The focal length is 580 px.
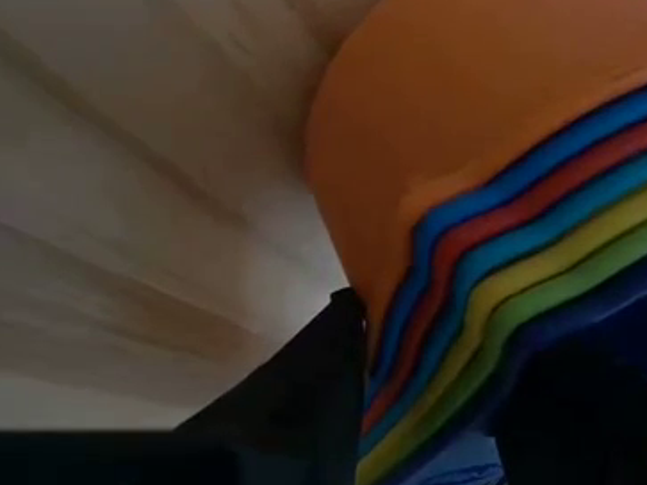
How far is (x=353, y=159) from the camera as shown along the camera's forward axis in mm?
94

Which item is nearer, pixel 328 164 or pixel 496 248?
pixel 496 248

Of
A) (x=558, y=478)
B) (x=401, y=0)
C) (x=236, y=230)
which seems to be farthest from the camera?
(x=236, y=230)

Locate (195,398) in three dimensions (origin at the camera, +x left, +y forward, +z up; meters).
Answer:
(0.034, 0.162, -0.042)

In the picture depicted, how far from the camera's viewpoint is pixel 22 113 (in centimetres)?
8.9

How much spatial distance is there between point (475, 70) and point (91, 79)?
0.059m

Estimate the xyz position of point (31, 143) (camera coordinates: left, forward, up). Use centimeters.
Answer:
(4.5, 9.3, 1.5)

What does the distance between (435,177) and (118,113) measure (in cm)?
5.5

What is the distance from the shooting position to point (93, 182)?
0.103 meters

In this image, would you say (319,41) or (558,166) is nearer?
(558,166)

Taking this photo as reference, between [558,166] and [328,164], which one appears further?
[328,164]

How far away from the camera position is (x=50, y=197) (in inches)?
3.95

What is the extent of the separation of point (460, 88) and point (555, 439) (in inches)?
1.91

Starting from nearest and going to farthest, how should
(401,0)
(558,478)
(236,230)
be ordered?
1. (558,478)
2. (401,0)
3. (236,230)

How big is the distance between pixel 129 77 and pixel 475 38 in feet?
0.182

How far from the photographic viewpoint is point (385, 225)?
8.3 cm

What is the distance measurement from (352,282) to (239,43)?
0.047 metres

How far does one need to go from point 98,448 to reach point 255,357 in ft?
0.432

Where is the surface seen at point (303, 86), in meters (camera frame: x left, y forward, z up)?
(0.004, 0.117, 0.032)

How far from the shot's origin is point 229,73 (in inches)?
4.14

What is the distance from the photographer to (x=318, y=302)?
16.9cm

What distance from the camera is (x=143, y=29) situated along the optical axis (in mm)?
91

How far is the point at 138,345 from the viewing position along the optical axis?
0.444 ft
